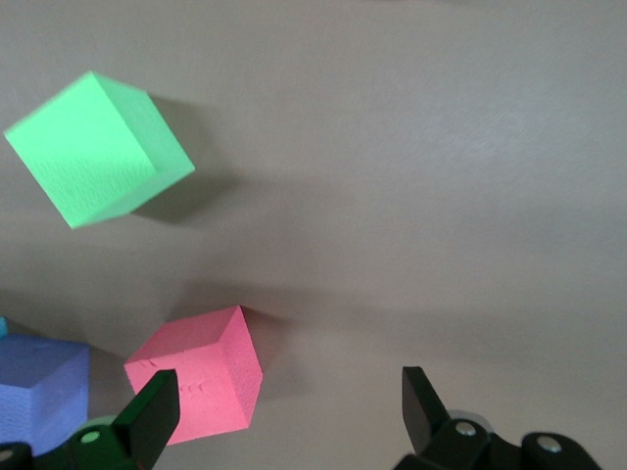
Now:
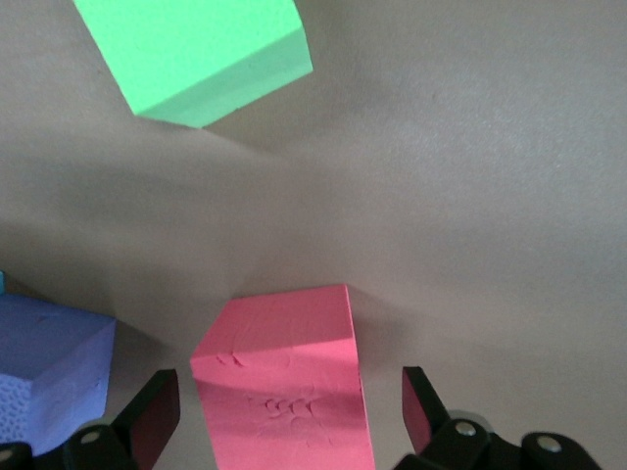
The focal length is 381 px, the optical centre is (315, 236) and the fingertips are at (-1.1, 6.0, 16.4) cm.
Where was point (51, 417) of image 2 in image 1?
[46, 413]
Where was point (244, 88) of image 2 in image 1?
[145, 193]
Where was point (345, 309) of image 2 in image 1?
[226, 324]
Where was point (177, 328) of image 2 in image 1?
[131, 347]
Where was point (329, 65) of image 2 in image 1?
[206, 162]
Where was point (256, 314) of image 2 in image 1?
[174, 332]
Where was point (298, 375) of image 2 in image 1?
[190, 368]
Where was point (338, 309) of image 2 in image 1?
[222, 324]
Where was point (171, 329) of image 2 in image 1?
[127, 348]
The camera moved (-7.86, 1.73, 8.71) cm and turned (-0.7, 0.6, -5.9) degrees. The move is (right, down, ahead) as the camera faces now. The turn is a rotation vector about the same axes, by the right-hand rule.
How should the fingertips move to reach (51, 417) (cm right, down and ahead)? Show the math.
In image 1: (46, 413)
Lens distortion: small
Corrected for the turn = (46, 413) rotated by (0.7, -0.6, 5.9) degrees = (25, 380)
Disparity in y = 380 − 417 = -37 px
Pixels from centre = 380 − 236 = 144 px
Depth = (focal length × move down − pixels from centre × move ahead) ÷ disparity = (381 × 1.73 − 144 × 8.71) ÷ (-37) = (659.13 − 1254.24) ÷ (-37) = -595.11 ÷ (-37) = 16.1 cm
Right of the camera ≈ -11.4 cm
Down from the camera ≈ 7.7 cm
From the fingertips = (right, down, depth) − fingertips = (-11.4, 7.7, 16.1) − (-1.1, 6.0, 16.4) = (-10.3, 1.7, -0.3) cm
Between the fingers? no
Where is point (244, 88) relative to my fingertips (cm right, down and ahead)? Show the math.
In image 1: (145, 193)
Lens distortion: small
Corrected for the turn = (145, 193) rotated by (0.7, -0.6, 5.9) degrees = (146, 170)
Disparity in x = 146 − 244 = -98 px
Pixels from centre = 146 − 315 = -169 px
Depth = (focal length × move right − pixels from centre × move ahead) ÷ disparity = (381 × (-7.86) − (-169) × 8.71) ÷ (-98) = (-2994.66 − (-1471.99)) ÷ (-98) = -1522.67 ÷ (-98) = 15.5 cm
Right of the camera = (x − centre x) × depth ÷ focal length = (244 − 315) × 15.5 ÷ 381 = -2.9 cm
Down from the camera = (y − centre y) × depth ÷ focal length = (88 − 236) × 15.5 ÷ 381 = -6.0 cm
From the fingertips = (right, down, depth) − fingertips = (-2.9, -6.0, 15.5) − (-1.1, 6.0, 16.4) = (-1.8, -12.0, -0.9) cm
Between the fingers? no
